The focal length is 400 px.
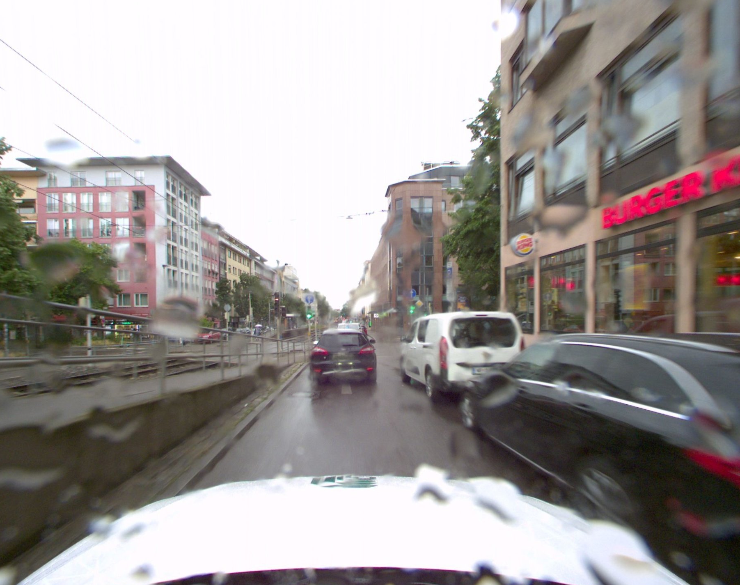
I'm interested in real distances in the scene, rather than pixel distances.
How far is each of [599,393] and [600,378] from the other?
11 cm

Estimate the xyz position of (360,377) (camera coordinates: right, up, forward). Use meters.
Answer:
(-0.28, -2.14, 10.00)

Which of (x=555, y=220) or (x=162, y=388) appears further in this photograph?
(x=555, y=220)

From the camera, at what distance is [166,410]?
428 centimetres

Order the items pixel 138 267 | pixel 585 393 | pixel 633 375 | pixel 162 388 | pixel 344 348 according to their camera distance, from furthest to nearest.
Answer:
1. pixel 138 267
2. pixel 344 348
3. pixel 162 388
4. pixel 585 393
5. pixel 633 375

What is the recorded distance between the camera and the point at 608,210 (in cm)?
876

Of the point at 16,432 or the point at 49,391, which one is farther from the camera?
the point at 49,391

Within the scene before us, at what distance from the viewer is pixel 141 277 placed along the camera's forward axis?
146ft

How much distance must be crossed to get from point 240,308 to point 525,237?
6398 cm

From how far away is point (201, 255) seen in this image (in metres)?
57.9

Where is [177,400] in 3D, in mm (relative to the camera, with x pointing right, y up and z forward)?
(-2374, -1309, 4601)

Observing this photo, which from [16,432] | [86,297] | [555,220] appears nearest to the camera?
[16,432]

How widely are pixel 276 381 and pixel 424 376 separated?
3.92 metres

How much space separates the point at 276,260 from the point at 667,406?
66.4ft

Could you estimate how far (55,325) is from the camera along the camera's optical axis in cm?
485

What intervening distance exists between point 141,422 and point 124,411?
34 cm

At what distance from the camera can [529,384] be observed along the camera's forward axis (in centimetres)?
383

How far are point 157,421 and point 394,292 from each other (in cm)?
4344

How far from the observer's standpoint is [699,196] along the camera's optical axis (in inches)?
261

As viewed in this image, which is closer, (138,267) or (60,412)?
(60,412)

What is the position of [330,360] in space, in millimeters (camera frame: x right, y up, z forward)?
(-1052, -1714, 9879)

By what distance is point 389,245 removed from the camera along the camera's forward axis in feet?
167

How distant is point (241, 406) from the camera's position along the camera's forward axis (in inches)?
269
